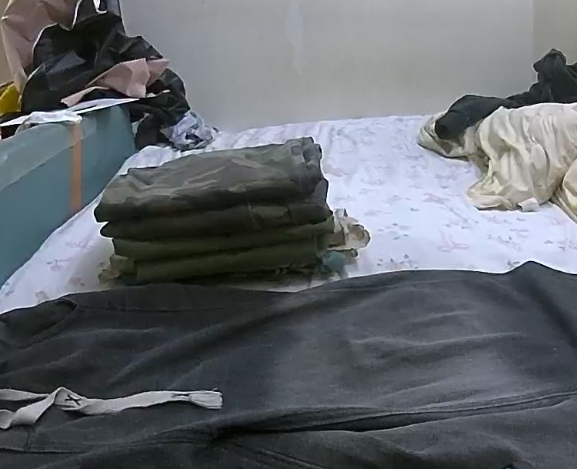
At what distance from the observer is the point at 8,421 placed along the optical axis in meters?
0.362

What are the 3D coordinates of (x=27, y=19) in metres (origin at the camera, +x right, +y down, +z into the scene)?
(-0.768, -0.689, 1.172)

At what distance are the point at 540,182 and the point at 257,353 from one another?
667 mm

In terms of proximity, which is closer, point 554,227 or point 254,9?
point 554,227

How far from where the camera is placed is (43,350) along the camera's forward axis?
0.457 metres

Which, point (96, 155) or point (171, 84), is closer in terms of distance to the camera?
point (96, 155)

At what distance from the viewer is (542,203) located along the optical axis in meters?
0.817

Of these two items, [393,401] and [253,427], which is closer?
[253,427]

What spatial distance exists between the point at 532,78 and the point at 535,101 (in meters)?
0.506

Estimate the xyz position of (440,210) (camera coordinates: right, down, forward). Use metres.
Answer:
(0.262, -0.048, 0.800)

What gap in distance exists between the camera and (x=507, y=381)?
39.0cm

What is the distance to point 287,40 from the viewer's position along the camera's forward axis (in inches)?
64.35

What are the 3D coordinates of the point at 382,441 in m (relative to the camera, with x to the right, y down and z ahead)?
(0.067, 0.143, 0.305)

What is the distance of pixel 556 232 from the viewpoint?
2.283 feet

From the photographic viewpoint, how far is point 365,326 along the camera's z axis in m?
0.496

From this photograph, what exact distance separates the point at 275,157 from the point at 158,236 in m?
0.177

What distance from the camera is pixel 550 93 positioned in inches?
45.85

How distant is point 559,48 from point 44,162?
168.6 cm

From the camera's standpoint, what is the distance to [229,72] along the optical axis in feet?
5.471

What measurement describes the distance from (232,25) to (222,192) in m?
1.290

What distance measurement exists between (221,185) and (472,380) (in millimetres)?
348

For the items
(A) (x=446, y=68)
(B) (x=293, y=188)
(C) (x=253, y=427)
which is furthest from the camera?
(A) (x=446, y=68)

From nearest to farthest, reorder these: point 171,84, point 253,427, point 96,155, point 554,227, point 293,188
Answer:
point 253,427 → point 293,188 → point 554,227 → point 96,155 → point 171,84
